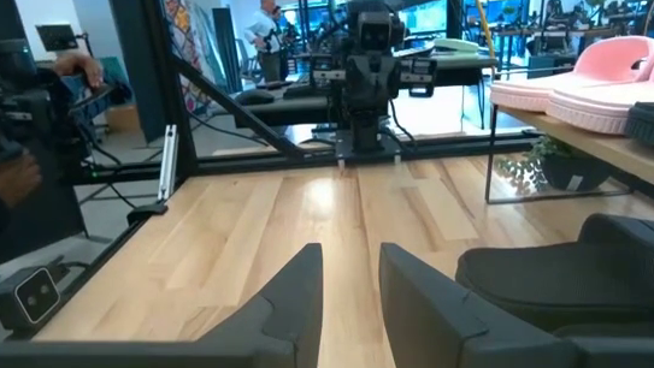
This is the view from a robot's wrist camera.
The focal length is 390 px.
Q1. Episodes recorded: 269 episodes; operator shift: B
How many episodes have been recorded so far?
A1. 269 episodes

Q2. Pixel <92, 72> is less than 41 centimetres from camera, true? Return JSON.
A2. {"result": false}

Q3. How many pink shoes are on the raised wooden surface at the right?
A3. There are two pink shoes there.

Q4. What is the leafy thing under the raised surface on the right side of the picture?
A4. It looks like a green plant in a dark pot.

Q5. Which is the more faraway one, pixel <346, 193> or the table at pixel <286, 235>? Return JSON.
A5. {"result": "pixel <346, 193>"}

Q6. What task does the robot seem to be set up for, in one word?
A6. Organizing

